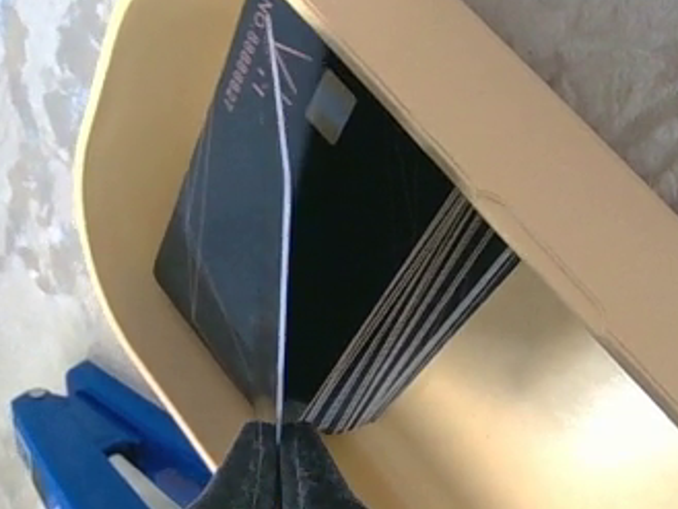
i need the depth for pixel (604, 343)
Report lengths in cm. around 12 centimeters
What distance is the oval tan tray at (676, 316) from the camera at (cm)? around 13 centimeters
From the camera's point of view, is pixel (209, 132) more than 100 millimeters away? yes
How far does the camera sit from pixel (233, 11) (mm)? around 177 millimeters
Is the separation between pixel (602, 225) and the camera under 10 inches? yes
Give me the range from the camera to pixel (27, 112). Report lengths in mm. around 300 millimeters
